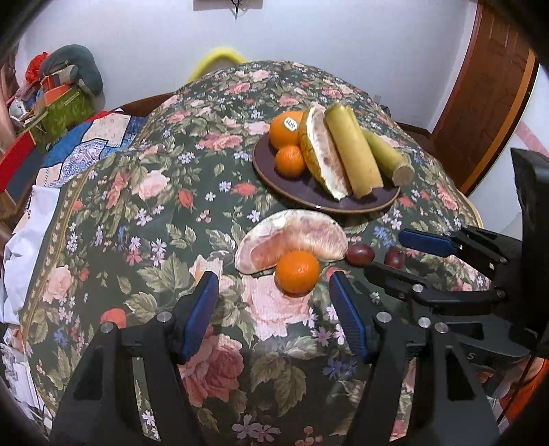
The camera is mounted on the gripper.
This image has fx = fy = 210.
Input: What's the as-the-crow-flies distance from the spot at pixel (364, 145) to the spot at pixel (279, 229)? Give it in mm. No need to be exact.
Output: 128 millimetres
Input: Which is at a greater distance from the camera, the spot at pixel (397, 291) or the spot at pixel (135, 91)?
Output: the spot at pixel (135, 91)
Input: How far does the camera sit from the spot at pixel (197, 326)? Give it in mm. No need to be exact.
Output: 77 millimetres
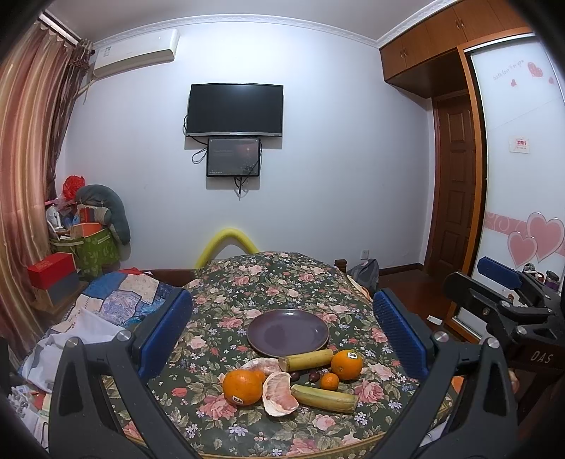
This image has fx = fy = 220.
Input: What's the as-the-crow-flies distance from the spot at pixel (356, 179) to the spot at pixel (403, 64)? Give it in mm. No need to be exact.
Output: 1255 millimetres
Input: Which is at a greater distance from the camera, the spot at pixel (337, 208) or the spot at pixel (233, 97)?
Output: the spot at pixel (337, 208)
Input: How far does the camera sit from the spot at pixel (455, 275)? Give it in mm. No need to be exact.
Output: 104 millimetres
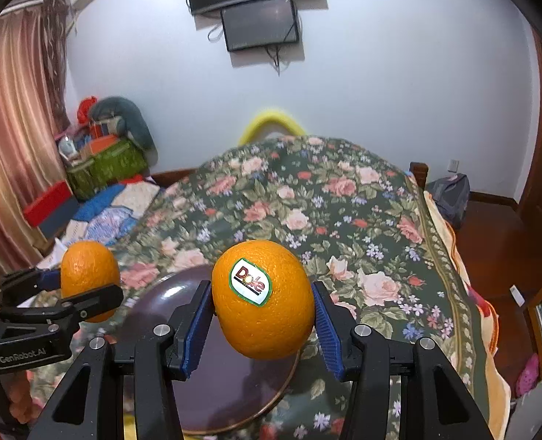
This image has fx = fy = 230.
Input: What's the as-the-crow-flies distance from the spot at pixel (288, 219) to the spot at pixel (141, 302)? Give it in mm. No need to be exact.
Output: 247 millimetres
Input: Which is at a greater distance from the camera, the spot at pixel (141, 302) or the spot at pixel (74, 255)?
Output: the spot at pixel (141, 302)
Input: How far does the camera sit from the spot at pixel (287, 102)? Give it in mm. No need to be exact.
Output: 1192 millimetres
